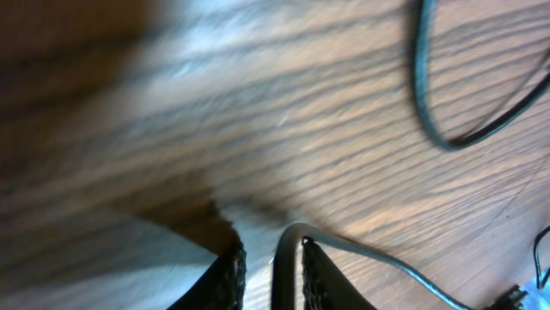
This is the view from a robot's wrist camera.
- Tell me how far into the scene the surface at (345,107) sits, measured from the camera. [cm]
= 8.6
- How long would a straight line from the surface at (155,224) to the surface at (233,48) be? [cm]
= 5.0
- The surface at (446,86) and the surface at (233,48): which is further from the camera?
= surface at (446,86)
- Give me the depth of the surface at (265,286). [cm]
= 11.5
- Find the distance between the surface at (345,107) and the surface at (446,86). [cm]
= 5.0
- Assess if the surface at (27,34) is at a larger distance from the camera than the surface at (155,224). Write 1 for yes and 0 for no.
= 0
